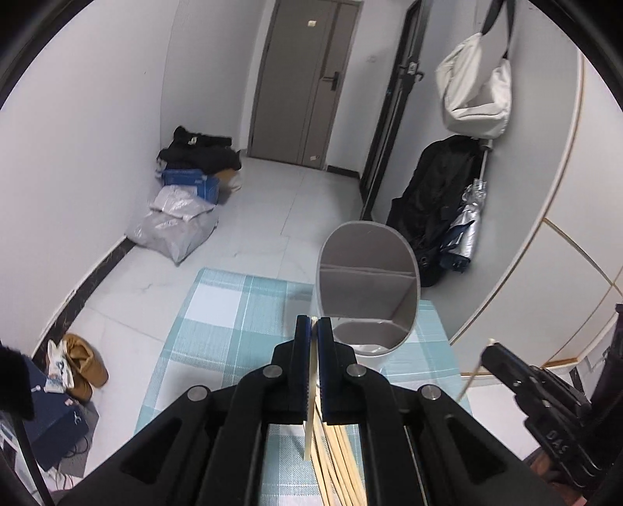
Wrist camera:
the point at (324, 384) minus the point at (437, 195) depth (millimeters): -396
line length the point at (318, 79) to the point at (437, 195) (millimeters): 2155
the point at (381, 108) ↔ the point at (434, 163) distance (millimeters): 2016
